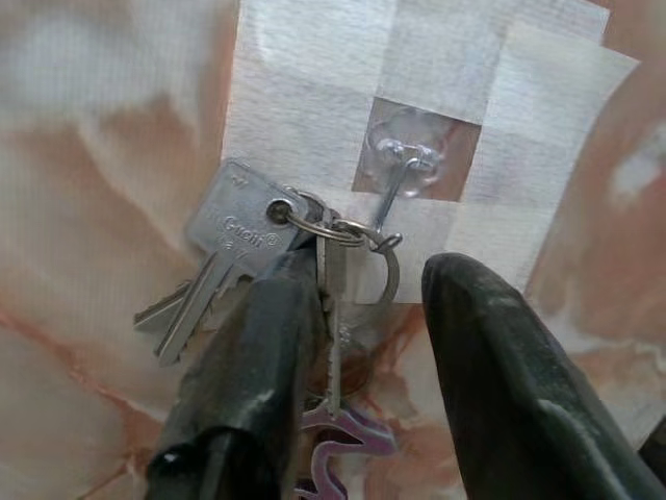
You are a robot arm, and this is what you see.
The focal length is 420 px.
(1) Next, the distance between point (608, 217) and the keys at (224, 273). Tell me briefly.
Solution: Measured in 3D, the distance from point (608, 217) to the keys at (224, 273) is 118 mm.
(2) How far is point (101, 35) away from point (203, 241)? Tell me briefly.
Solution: Going straight from point (101, 35) to point (203, 241) covers 48 mm.
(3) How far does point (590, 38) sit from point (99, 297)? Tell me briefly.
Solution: Point (99, 297) and point (590, 38) are 141 mm apart.
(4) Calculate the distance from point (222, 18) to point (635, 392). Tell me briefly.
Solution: Point (635, 392) lies at a distance from point (222, 18) of about 203 mm.
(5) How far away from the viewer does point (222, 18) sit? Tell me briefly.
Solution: The z-distance from the camera to point (222, 18) is 87 mm.
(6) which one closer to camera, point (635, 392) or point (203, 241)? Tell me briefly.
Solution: In the depth comparison of point (635, 392) and point (203, 241), the closer one is point (203, 241).
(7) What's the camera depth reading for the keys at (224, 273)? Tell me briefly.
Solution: The z-distance from the camera to the keys at (224, 273) is 105 mm.
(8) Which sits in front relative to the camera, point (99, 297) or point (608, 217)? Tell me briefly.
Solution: Comparing point (99, 297) with point (608, 217), the nearer to the camera is point (99, 297).
